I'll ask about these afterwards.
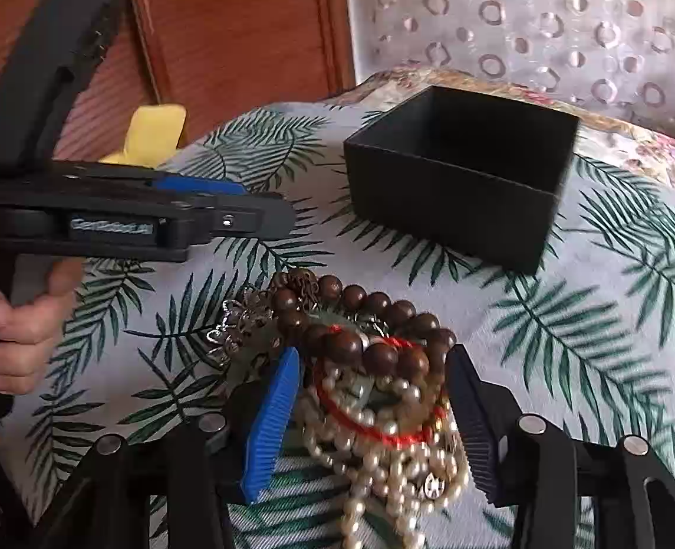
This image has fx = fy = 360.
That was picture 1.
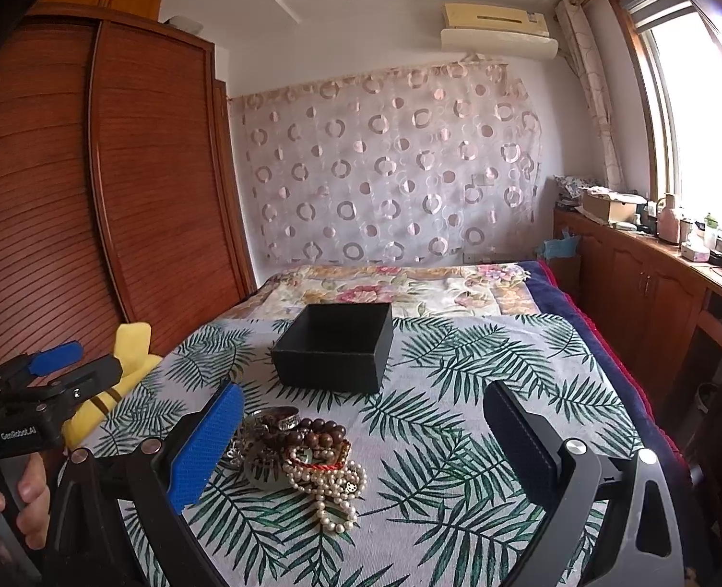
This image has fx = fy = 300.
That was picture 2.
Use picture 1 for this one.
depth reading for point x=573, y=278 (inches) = 7.1
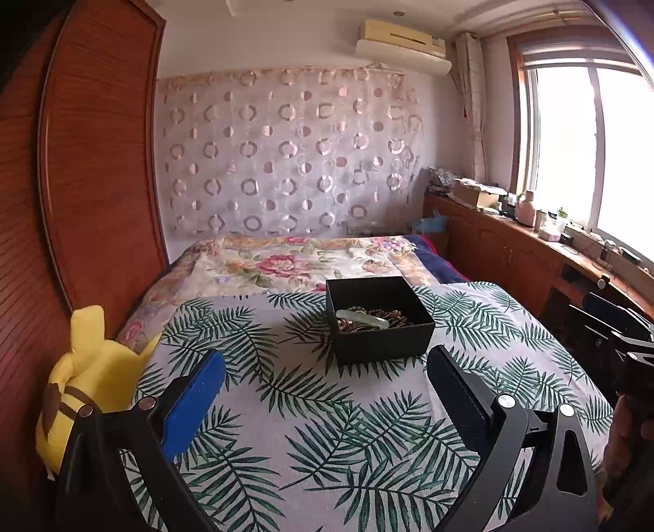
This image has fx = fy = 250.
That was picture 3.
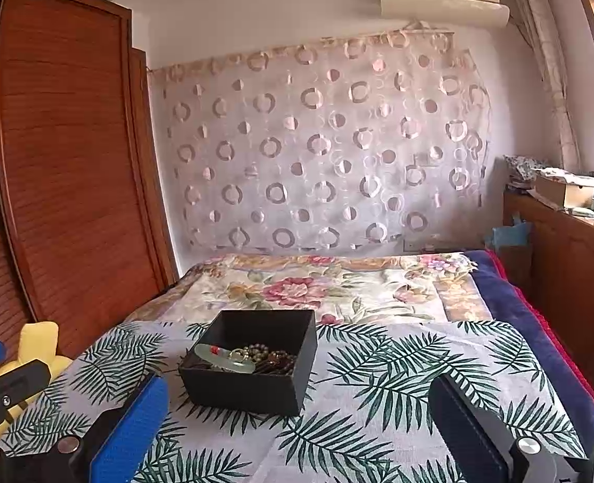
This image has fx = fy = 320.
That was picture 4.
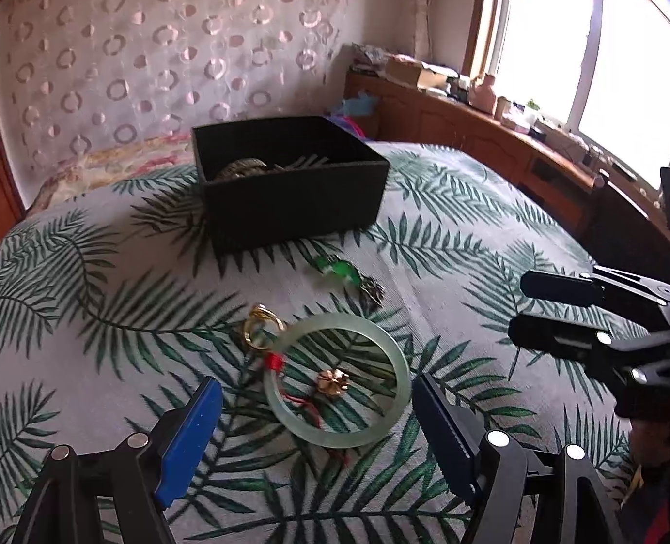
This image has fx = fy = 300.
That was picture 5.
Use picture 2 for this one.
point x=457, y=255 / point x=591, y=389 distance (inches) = 79.0
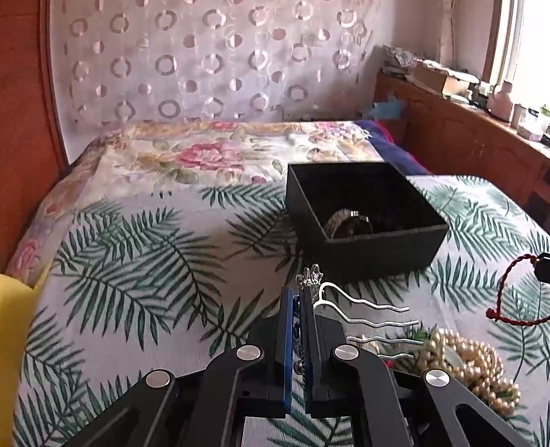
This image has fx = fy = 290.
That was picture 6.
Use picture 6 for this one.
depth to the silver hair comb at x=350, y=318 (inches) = 8.8
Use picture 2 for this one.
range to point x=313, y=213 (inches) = 88.0
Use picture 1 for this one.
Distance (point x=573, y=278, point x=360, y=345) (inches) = 5.4
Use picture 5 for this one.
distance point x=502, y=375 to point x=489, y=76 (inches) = 68.8
